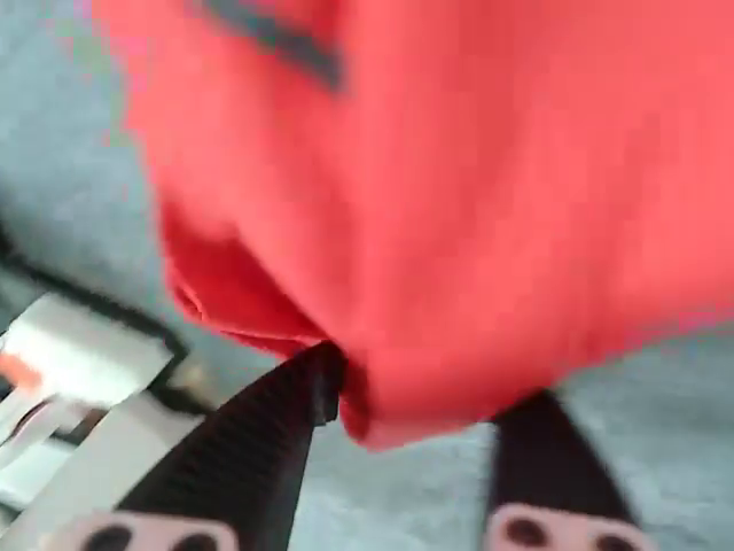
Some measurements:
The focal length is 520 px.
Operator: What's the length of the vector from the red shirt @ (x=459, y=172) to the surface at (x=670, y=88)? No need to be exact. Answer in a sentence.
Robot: The distance from the red shirt @ (x=459, y=172) to the surface at (x=670, y=88) is 0.03 meters.
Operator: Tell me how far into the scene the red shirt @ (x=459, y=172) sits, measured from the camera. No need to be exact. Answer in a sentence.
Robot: The camera is separated from the red shirt @ (x=459, y=172) by 0.09 meters.
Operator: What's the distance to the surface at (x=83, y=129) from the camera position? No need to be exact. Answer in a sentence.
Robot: Seen from the camera, the surface at (x=83, y=129) lies at a depth of 0.13 meters.
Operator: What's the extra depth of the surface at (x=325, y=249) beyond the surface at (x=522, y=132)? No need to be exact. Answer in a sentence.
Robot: The surface at (x=325, y=249) is farther from the camera than the surface at (x=522, y=132) by 0.03 meters.
